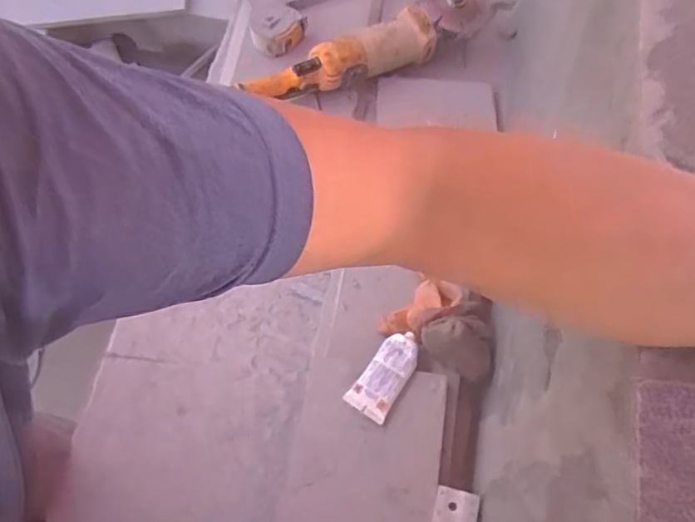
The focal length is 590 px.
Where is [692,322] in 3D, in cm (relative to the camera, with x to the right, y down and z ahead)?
(14.6, 2.6, 24.8)

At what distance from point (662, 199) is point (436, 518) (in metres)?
0.42

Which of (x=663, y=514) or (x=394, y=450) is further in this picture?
(x=394, y=450)

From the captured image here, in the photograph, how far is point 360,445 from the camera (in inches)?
22.74

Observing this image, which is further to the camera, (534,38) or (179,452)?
(534,38)

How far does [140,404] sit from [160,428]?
0.04 m

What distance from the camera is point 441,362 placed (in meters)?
0.62

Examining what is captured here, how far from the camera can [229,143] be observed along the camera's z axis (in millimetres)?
196

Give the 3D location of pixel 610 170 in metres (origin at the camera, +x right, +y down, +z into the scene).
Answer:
(0.109, -0.037, 0.243)

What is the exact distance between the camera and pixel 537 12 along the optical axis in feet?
2.89

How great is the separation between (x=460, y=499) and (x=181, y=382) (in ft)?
1.15

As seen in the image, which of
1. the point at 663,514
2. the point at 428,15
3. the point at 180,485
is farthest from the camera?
the point at 428,15

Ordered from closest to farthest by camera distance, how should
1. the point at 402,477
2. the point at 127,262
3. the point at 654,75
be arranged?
the point at 127,262 → the point at 654,75 → the point at 402,477

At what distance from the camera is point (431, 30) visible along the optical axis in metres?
0.82

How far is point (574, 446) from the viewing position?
0.34 m

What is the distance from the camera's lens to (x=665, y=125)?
0.33 meters

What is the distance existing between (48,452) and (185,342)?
7.34 inches

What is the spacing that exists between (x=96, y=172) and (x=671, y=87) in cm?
31.8

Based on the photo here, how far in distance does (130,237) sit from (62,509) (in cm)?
59.7

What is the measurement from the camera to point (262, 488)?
0.65 metres

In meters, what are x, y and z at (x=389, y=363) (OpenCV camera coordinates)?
(0.043, 0.106, 0.604)

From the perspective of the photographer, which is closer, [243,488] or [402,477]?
[402,477]

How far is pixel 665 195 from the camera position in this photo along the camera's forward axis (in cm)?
23.3
